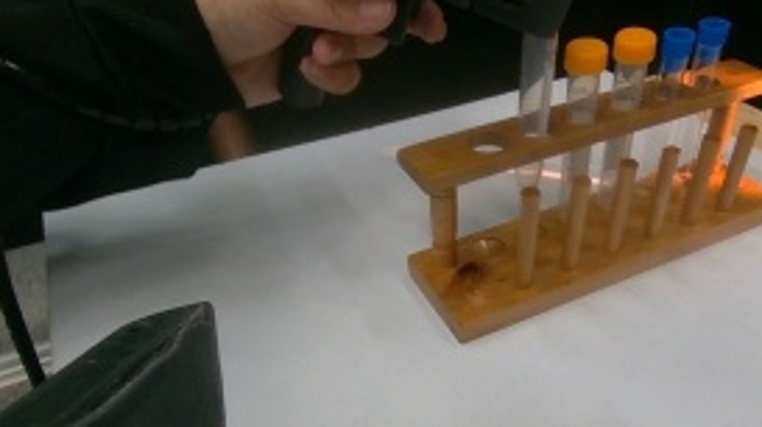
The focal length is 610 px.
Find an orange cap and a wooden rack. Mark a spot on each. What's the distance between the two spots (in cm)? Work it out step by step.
Orange cap: pixel (635, 51), depth ≈ 31.2 cm
Wooden rack: pixel (498, 274), depth ≈ 34.1 cm
Gap in the image plane ≈ 13.3 cm
Depth gap = 34.1 - 31.2 = 2.9 cm
Total distance = √(gap in the image plane² + depth gap²) = √(13.3² + 2.9²) = 13.6 cm
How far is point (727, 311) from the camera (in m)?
0.333
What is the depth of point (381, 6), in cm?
26.1
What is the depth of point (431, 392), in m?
0.297
